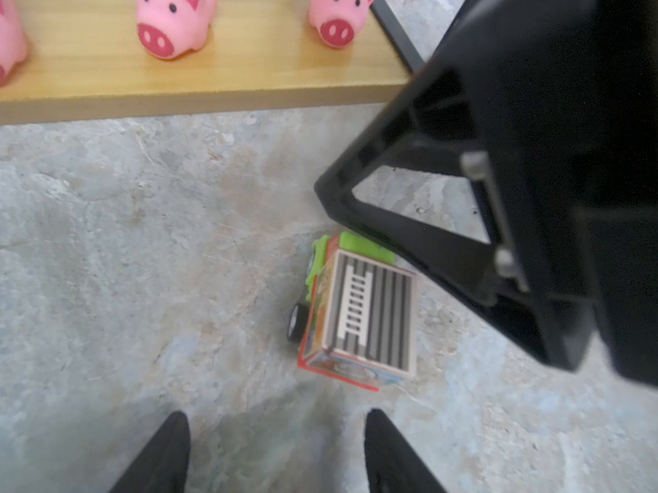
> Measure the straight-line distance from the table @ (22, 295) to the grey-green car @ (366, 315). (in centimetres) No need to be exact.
11 cm
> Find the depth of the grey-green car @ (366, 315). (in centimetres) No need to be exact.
9 cm
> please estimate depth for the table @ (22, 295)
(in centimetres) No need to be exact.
9 cm
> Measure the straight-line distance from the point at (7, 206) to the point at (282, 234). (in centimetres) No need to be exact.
10 cm
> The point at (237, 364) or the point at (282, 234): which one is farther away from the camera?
The point at (282, 234)
